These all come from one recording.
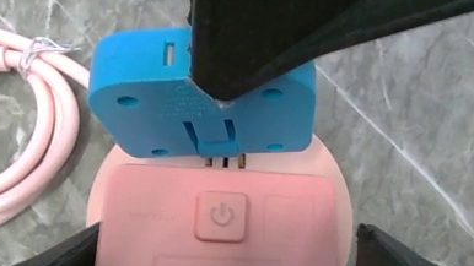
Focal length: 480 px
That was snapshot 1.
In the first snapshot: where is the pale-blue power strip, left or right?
Left
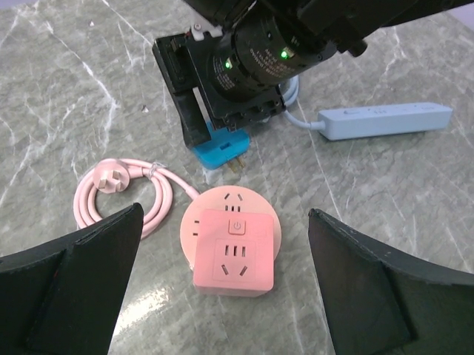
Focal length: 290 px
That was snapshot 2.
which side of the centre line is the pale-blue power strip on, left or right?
Right
